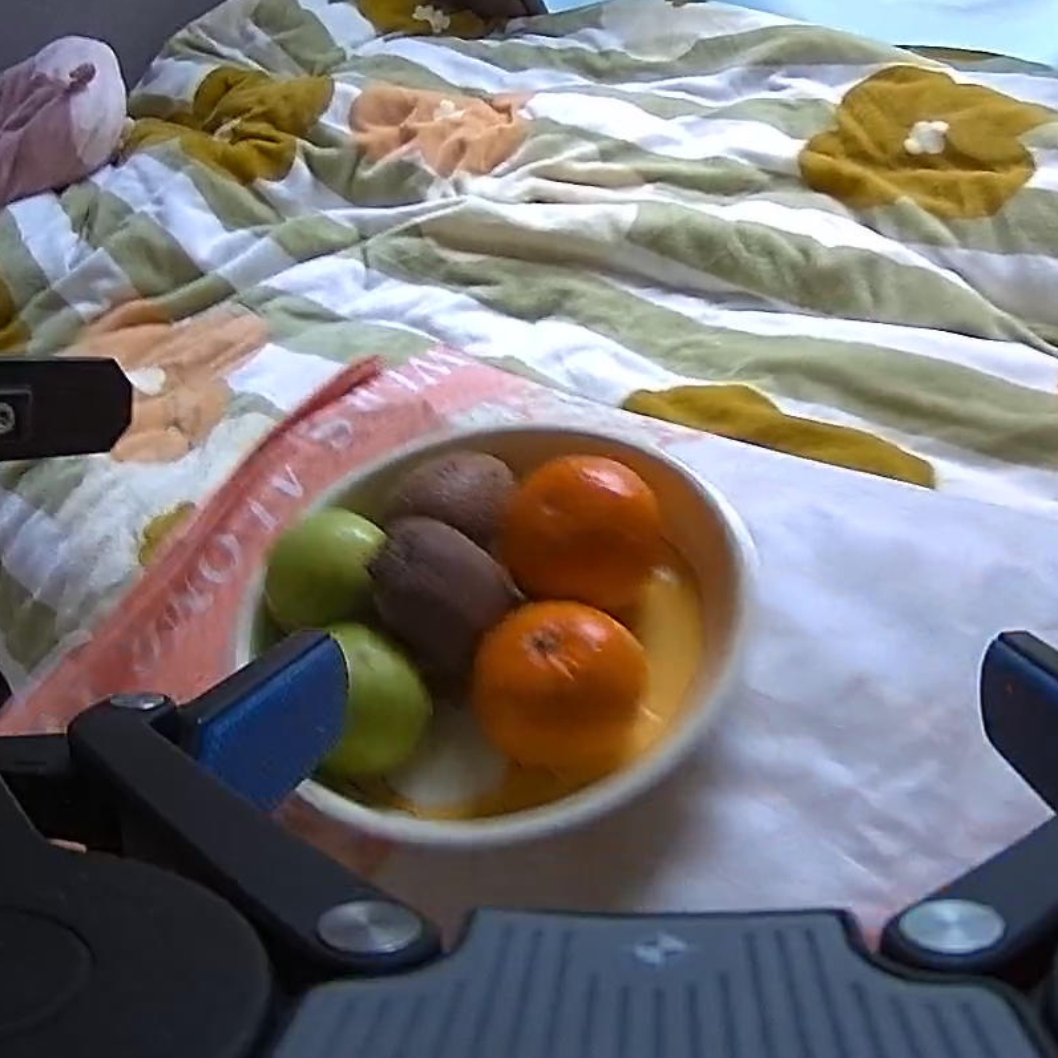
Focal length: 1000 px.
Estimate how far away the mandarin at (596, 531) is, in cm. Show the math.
Physical span: about 5.9 cm
Opposite edges: (506, 516), (663, 542)
Span in the image = sqrt((663 - 506)^2 + (542 - 516)^2) = 159 px
Depth = focal length * physical span / span in the image = 1000 * 5.9 / 159 = 37.1 cm
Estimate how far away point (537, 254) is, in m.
0.956
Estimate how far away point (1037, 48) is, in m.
1.384
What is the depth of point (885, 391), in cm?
74.0
